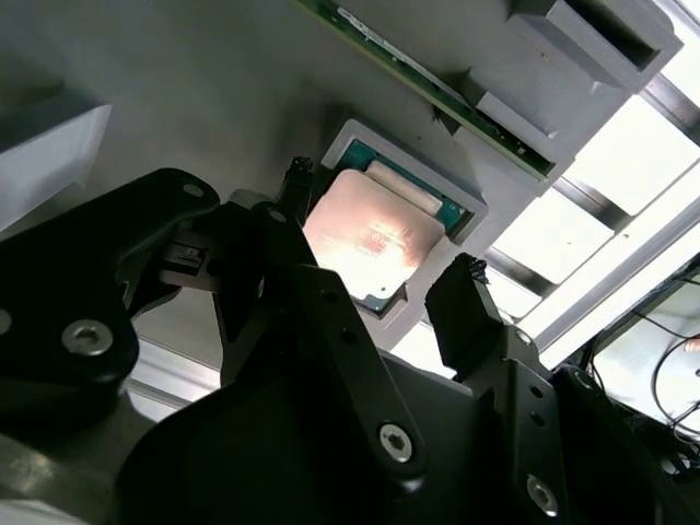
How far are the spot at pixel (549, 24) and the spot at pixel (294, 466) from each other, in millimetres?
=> Roughly 118 millimetres.
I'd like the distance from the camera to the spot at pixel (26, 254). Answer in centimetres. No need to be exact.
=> I'd say 7 centimetres.
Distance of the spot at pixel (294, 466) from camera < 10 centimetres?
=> Yes
